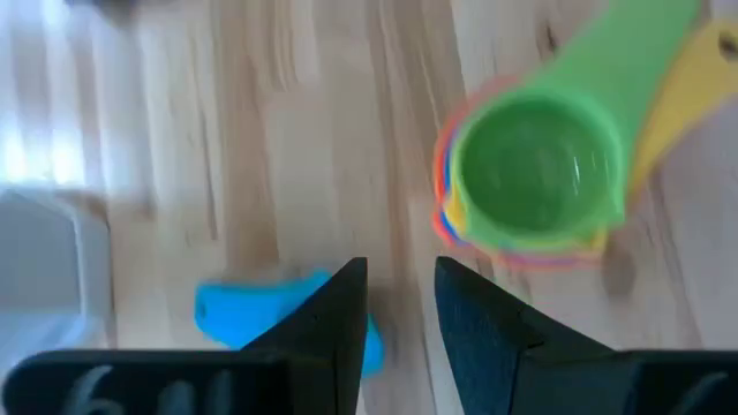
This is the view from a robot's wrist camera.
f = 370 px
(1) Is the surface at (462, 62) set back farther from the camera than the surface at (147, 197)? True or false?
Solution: false
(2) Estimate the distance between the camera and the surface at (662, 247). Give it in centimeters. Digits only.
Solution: 19.9
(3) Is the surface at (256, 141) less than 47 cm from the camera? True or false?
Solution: true
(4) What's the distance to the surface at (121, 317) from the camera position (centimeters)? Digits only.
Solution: 27.0
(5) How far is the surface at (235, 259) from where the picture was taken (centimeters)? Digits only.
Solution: 25.3
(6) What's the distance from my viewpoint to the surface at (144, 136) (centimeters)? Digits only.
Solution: 27.2
